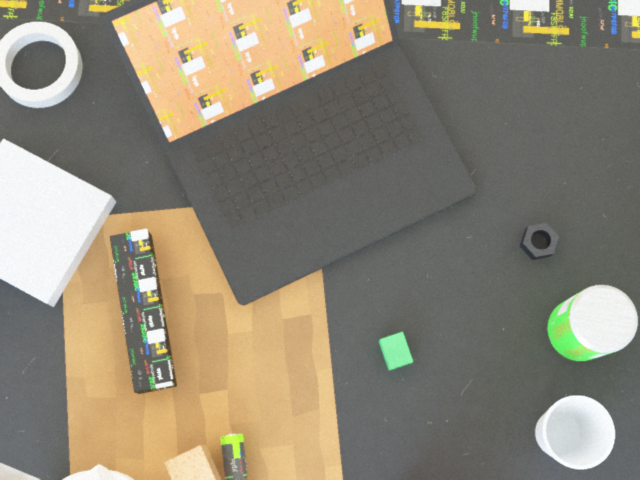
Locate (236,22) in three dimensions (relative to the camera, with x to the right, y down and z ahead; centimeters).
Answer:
(-9.6, -25.0, 110.9)

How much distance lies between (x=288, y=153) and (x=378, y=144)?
111 millimetres

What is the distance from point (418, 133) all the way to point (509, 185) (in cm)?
12.9

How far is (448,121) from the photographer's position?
120.7 cm

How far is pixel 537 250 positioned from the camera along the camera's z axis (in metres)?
1.15

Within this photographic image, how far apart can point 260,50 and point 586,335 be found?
0.50 m

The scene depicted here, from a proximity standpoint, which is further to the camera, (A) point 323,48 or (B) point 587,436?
(A) point 323,48

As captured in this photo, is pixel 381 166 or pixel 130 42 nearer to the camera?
pixel 130 42

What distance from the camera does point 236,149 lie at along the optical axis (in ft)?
3.88

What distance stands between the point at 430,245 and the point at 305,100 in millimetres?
237

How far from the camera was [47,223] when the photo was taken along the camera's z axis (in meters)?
1.15

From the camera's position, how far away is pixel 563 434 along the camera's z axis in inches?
44.19

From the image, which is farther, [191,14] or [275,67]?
[275,67]

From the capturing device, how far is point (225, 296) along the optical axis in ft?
3.80

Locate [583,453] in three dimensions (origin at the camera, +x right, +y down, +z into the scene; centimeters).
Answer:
(29.6, 24.0, 108.5)

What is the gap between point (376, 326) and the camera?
1152 mm

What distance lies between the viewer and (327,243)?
1161 millimetres
